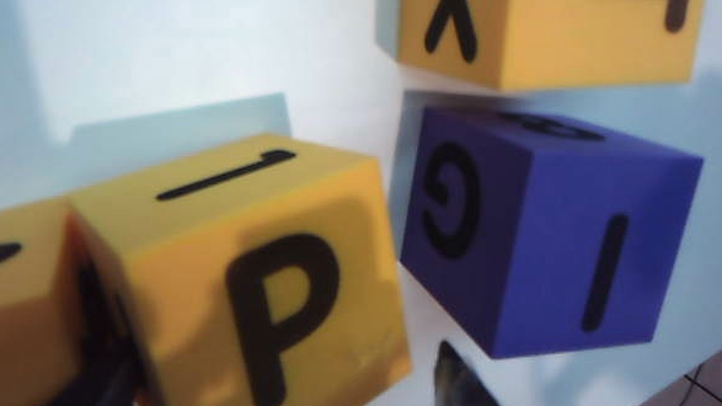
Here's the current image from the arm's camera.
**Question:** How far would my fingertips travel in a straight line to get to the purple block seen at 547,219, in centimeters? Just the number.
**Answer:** 6.6

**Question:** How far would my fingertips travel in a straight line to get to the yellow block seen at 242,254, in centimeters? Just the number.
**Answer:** 1.9

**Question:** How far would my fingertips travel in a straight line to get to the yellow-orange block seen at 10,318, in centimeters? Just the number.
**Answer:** 4.5

